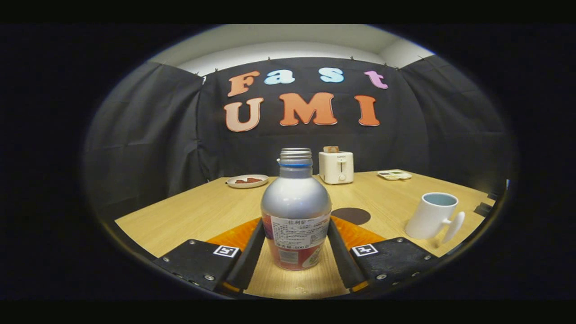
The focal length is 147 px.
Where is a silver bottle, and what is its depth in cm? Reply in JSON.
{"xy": [295, 202], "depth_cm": 10.9}
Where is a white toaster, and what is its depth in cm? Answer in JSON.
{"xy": [336, 167], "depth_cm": 63.4}
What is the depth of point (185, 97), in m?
0.82
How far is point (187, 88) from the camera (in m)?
0.80
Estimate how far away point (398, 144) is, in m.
0.93
